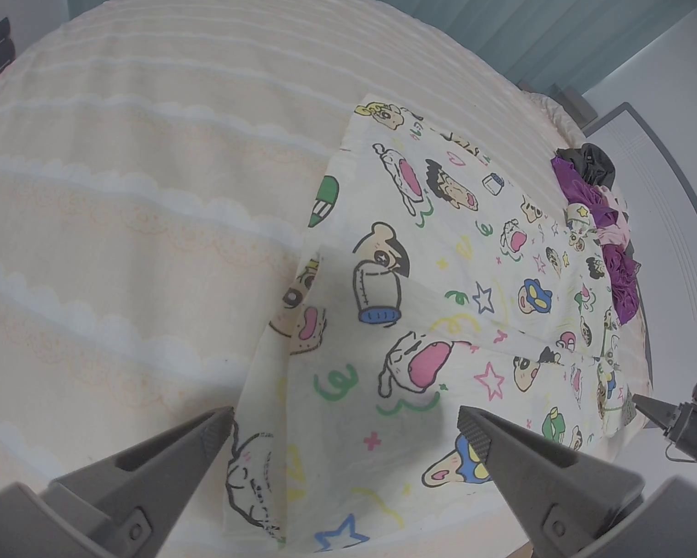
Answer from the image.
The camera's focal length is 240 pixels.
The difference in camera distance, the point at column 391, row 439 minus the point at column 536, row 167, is -27 cm.
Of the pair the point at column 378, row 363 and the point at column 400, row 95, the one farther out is the point at column 400, row 95.
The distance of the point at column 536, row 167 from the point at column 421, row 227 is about 42 cm.
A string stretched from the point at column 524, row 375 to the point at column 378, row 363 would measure 12 cm.
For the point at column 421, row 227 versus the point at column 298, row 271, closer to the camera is the point at column 298, row 271.
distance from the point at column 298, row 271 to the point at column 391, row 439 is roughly 9 cm
